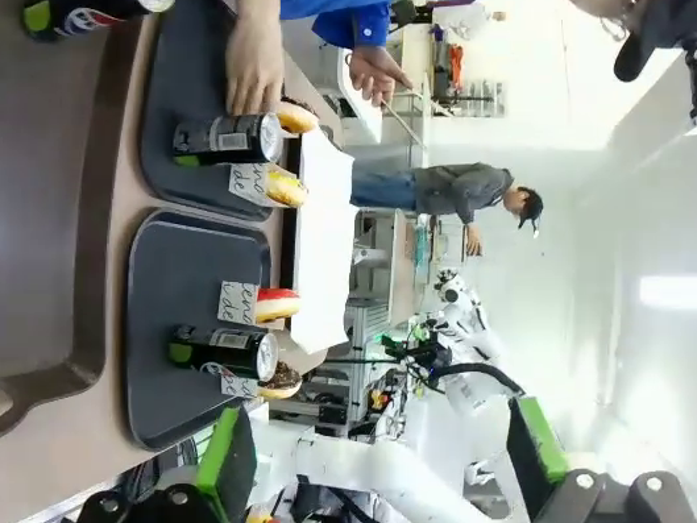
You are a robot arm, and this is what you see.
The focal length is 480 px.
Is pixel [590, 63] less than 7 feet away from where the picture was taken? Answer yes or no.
No.
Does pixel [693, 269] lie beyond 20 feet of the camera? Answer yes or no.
No.
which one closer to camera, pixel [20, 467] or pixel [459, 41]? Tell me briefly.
That's pixel [20, 467].
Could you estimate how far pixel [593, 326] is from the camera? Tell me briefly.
I'd say 13.1 feet.
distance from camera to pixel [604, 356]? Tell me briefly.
The depth is 11.8 feet.
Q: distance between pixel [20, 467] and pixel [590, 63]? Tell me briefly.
That's roughly 15.4 feet.
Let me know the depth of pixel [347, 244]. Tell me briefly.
About 3.5 feet from the camera.
